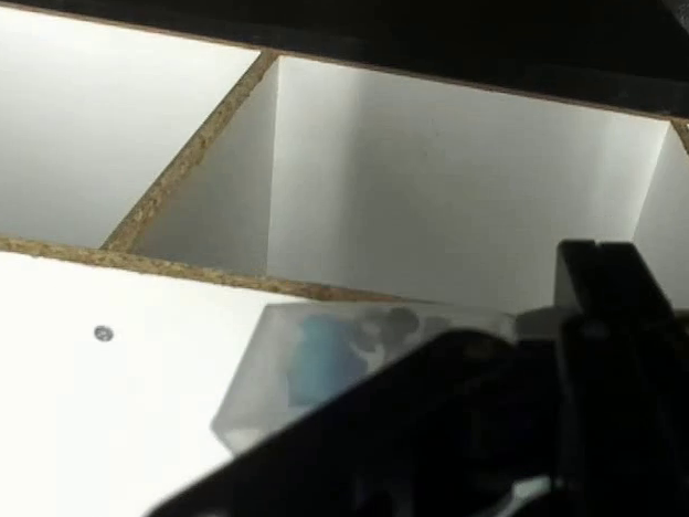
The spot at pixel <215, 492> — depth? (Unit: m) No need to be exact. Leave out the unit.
0.09
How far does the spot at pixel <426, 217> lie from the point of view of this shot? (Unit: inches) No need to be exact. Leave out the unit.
25
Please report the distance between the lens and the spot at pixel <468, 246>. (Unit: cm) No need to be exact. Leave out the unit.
65
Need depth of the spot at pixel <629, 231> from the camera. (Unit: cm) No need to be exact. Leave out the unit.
62
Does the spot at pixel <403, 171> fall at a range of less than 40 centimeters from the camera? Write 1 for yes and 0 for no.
0
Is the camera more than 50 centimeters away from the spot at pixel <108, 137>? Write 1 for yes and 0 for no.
1
